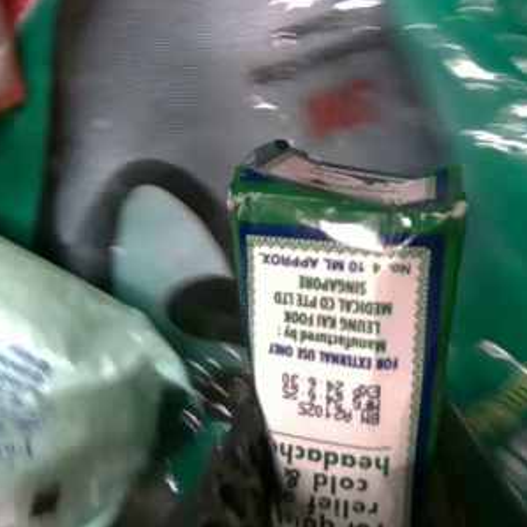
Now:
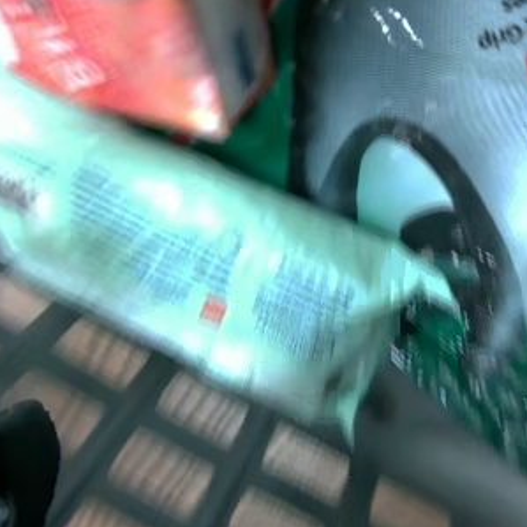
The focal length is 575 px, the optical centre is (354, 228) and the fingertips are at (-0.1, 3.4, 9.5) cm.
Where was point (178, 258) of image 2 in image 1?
out of view
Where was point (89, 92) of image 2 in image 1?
out of view
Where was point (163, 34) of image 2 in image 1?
out of view
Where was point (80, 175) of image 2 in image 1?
out of view
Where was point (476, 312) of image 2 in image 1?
[247, 415]
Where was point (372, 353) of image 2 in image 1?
[117, 465]
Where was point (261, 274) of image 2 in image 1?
out of view
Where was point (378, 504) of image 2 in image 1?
out of view
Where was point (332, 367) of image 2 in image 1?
[35, 476]
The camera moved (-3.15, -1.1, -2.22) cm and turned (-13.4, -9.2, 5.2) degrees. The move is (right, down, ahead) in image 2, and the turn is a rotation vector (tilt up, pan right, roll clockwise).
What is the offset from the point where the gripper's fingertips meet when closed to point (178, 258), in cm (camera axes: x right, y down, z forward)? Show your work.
In image 1: out of view, so can't triangulate
Depth by eye ≈ 12.9 cm
Right of the camera = (x - centre x) × depth / focal length = (178 - 354) × 12.9 / 575 = -3.9 cm
Down from the camera = (y - centre y) × depth / focal length = (258 - 228) × 12.9 / 575 = 0.7 cm
Offset = (right, down, depth) - fingertips = (-3.9, 0.7, 12.9) - (-0.1, 3.4, 9.5) = (-3.8, -2.7, 3.4) cm
Between the fingers? no
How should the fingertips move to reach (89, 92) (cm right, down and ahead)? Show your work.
In image 1: out of view, so can't triangulate
Depth by eye ≈ 12.0 cm
Right of the camera = (x - centre x) × depth / focal length = (89 - 354) × 12.0 / 575 = -5.5 cm
Down from the camera = (y - centre y) × depth / focal length = (92 - 228) × 12.0 / 575 = -2.8 cm
Offset = (right, down, depth) - fingertips = (-5.5, -2.8, 12.0) - (-0.1, 3.4, 9.5) = (-5.4, -6.2, 2.5) cm
Between the fingers? no
